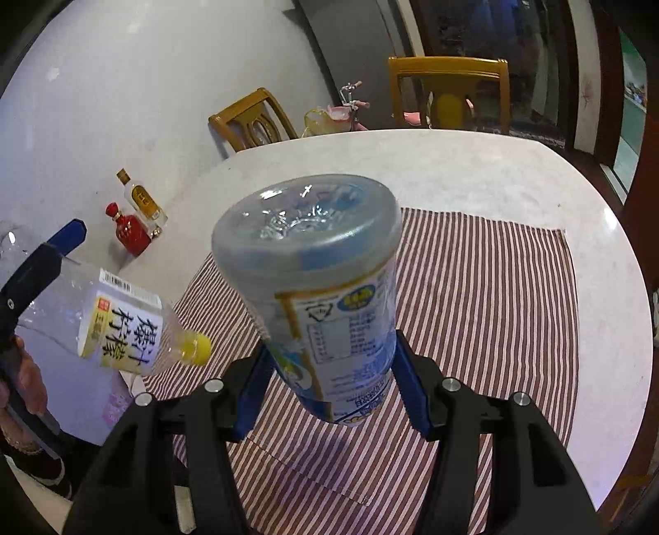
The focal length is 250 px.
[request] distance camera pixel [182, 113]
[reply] 74.5 cm.
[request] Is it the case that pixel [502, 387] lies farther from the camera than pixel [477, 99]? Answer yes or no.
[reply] No.
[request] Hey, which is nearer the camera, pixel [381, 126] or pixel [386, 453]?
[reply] Pixel [386, 453].
